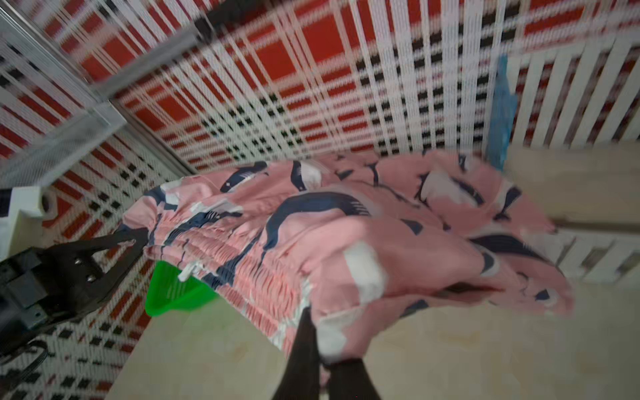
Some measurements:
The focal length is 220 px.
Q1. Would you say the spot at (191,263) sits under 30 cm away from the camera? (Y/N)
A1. Y.

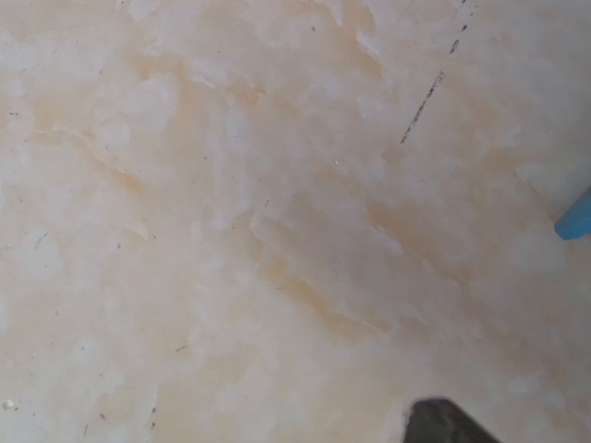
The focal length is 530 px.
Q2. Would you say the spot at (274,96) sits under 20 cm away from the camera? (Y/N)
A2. N.

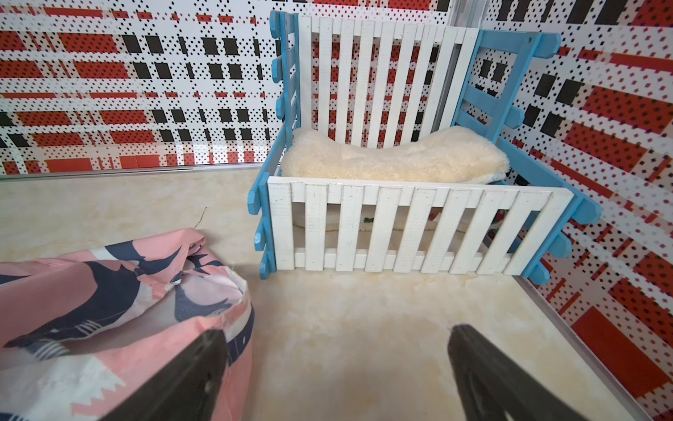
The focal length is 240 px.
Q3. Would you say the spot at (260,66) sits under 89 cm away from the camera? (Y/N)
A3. Y.

